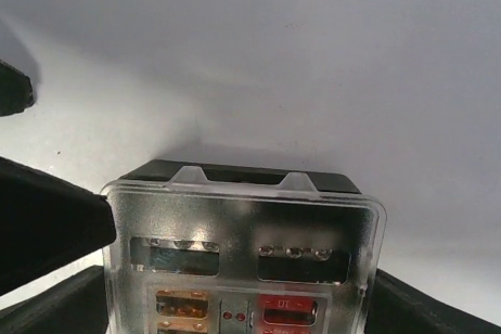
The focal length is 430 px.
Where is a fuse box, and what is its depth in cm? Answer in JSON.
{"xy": [242, 268], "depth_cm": 13.1}
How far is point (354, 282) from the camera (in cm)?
13.3
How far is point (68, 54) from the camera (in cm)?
17.3
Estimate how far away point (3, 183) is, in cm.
8.8
